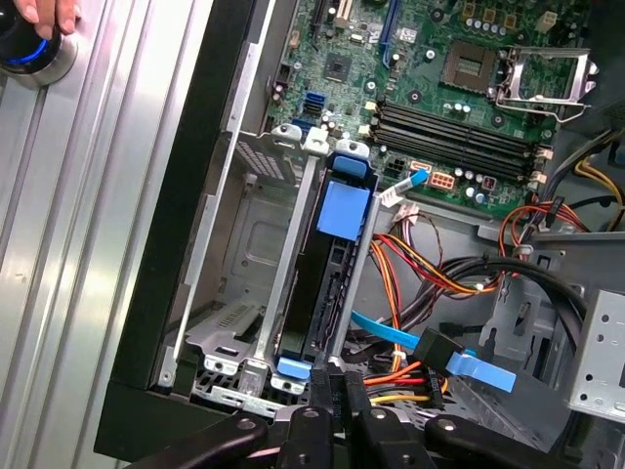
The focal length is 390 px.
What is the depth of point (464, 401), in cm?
28.9
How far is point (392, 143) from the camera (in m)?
0.327
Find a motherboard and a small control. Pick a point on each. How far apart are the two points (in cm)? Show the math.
Motherboard: at (402, 77), depth ≈ 33.4 cm
Small control: at (35, 61), depth ≈ 33.4 cm
Difference in the image plane ≈ 32.1 cm
Depth difference = 33.4 - 33.4 = 0.0 cm
Total distance = √(difference in the image plane² + depth difference²) = √(32.1² + 0.0²) = 32.1 cm
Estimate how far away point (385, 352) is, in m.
0.276
